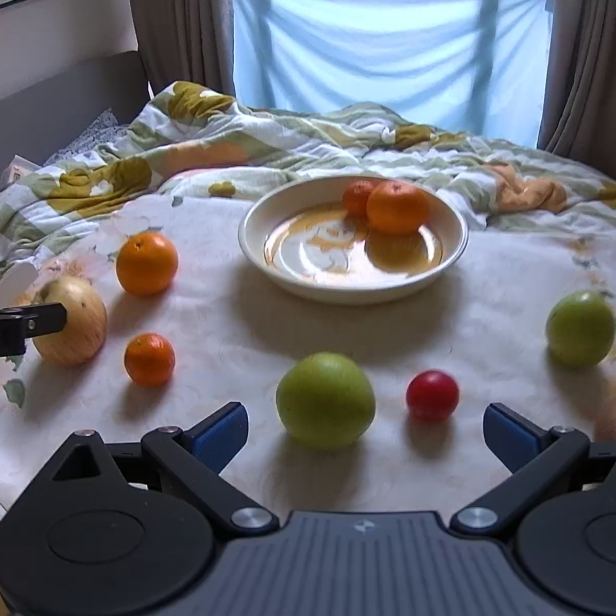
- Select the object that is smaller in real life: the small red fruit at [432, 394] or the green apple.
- The small red fruit
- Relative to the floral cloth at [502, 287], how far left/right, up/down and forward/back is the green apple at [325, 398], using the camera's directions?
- Left: 5.4 inches / down: 2.5 inches / back: 5.1 inches
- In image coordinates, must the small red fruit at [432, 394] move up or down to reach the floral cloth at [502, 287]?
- Up
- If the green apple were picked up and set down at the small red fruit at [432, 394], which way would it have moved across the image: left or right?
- Right
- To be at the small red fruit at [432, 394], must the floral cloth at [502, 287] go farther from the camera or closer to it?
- Closer
